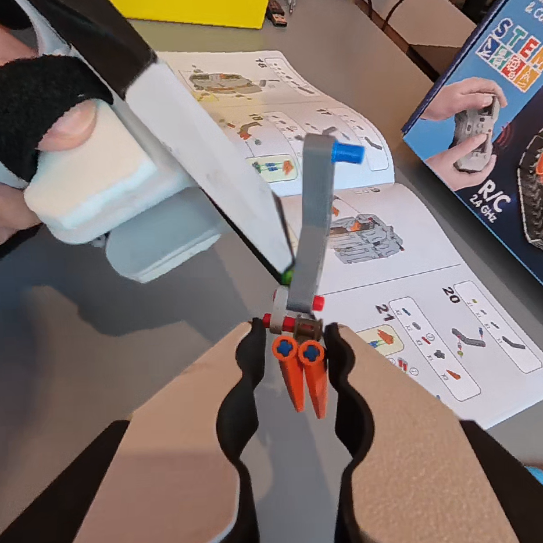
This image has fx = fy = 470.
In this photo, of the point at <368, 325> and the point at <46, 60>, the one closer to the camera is the point at <46, 60>.
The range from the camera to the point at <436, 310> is 10.7 in.
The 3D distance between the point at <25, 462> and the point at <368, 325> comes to 6.8 in.
